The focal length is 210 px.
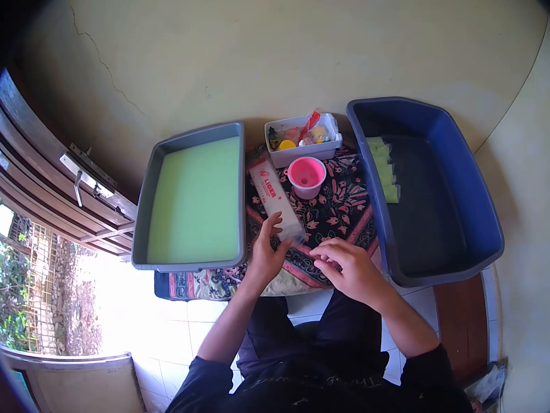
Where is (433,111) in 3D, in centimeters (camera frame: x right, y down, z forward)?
(48.4, -30.7, 46.7)

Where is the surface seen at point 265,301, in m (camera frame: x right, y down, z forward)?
(-0.030, 0.263, 0.548)

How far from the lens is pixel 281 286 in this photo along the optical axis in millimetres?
469

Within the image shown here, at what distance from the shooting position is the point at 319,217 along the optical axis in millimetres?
527

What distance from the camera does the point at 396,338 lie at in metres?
0.291

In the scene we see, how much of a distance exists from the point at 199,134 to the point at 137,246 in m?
0.342

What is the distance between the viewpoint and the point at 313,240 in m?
0.505

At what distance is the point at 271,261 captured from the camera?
0.378 m

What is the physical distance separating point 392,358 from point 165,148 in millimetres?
919

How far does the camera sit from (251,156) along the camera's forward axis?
639 millimetres

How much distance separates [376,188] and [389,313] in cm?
23.7

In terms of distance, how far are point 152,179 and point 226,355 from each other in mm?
493

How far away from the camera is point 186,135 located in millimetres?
553

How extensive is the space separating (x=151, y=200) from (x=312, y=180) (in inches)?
17.62

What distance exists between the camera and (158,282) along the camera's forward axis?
1.661ft

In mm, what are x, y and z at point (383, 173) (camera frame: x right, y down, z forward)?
(300, -96, 531)

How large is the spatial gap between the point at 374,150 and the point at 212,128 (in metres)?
0.471

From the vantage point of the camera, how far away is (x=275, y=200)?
0.545 m
